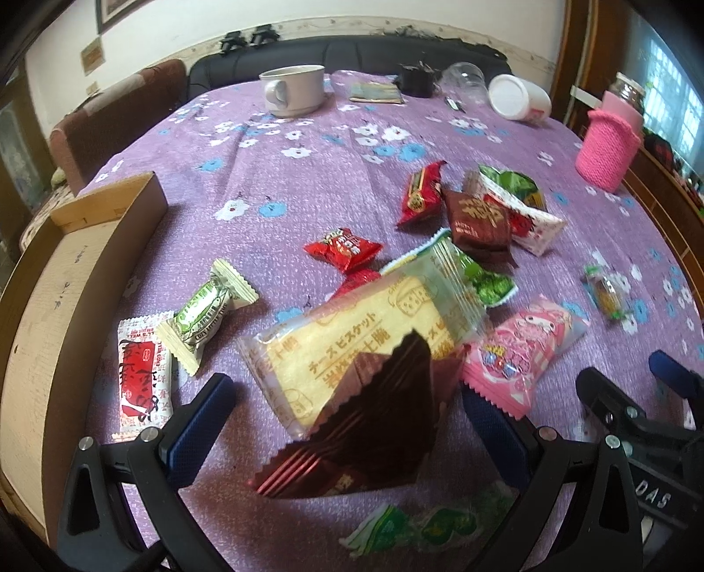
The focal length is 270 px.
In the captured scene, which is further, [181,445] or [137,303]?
[137,303]

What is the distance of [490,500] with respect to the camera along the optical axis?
8.0cm

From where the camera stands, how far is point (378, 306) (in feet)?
0.321

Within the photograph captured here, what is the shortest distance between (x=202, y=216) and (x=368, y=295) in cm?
15.3

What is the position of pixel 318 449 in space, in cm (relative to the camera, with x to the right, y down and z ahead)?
(-0.8, 4.0, 6.4)

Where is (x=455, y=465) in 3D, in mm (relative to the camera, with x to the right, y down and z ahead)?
(44, 70, 91)

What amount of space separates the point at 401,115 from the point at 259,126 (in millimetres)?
181

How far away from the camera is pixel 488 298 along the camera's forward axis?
0.370 feet

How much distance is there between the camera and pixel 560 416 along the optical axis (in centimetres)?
9.7

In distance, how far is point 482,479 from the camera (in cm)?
8.6

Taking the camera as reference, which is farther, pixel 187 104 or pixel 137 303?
pixel 187 104

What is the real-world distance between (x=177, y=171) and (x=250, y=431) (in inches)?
10.20

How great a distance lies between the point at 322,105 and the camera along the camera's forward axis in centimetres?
29.9

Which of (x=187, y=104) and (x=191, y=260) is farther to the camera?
(x=187, y=104)

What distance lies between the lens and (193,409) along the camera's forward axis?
0.078 metres

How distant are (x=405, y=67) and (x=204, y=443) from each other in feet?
1.737

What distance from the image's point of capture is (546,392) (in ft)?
0.346

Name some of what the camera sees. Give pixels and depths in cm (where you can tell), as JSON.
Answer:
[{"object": "brown upholstered armchair", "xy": [110, 114]}, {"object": "dark red snack packet", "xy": [373, 418], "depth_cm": 6.6}, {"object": "white ceramic mug", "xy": [293, 90], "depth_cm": 25.2}, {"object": "wooden box", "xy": [57, 282]}]
